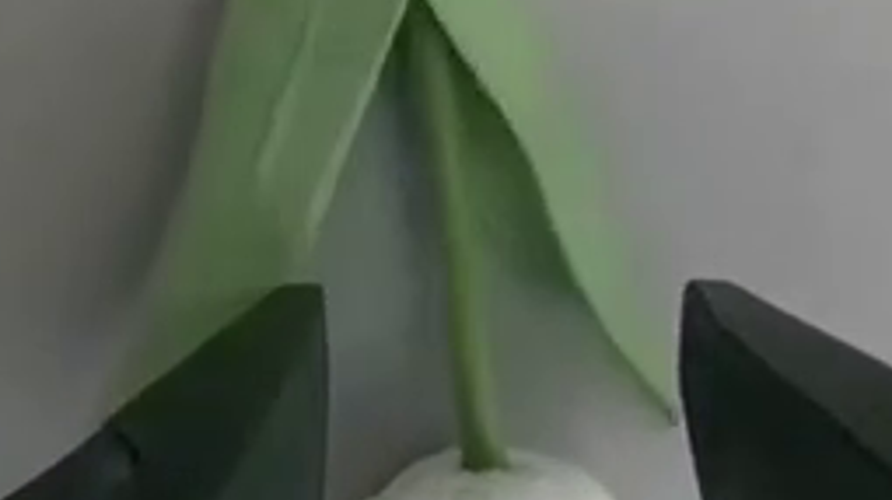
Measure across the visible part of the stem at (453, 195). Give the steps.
Actual size: about 5.1 cm
Edges: (427, 7), (491, 471)
Size in the image = sqrt((491 - 427)^2 + (471 - 7)^2) = 468 px
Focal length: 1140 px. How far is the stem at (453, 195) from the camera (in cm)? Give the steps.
Distance = focal length * actual size / size in the image = 1140 * 5.1 / 468 = 12.4 cm
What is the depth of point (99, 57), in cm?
11.1
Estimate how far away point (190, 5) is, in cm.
11.2
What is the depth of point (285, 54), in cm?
11.1
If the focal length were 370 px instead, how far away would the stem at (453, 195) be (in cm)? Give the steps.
Distance = focal length * actual size / size in the image = 370 * 5.1 / 468 = 4.0 cm
